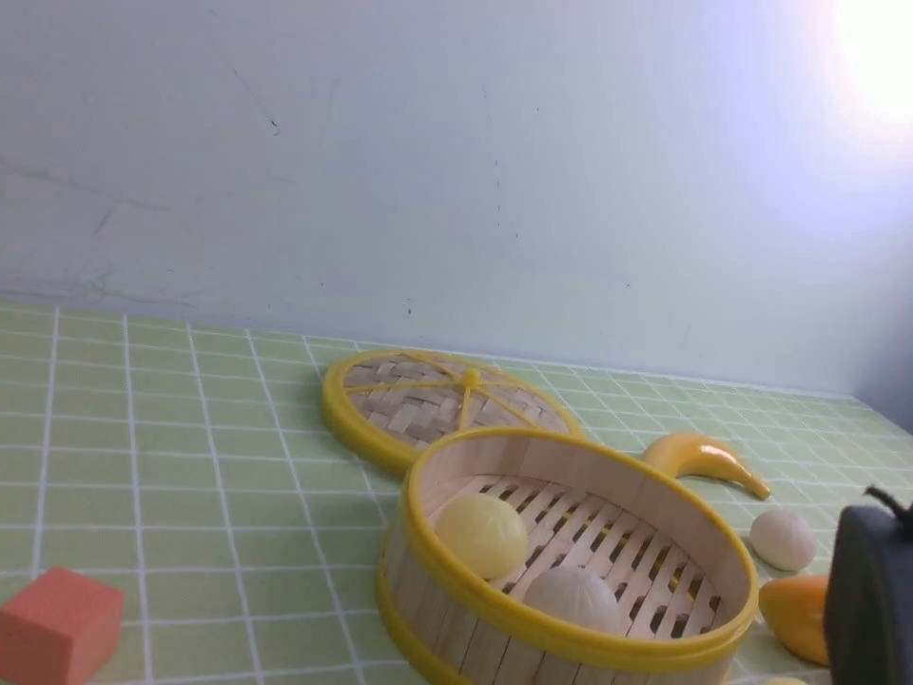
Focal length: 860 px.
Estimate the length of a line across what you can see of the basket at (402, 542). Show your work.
Physical size ≈ 22.5 cm
Edges: (381, 556), (749, 556)
Size in the image = 749 − 381 = 368 px
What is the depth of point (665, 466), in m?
0.704
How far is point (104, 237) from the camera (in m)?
0.688
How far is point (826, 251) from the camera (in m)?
1.057
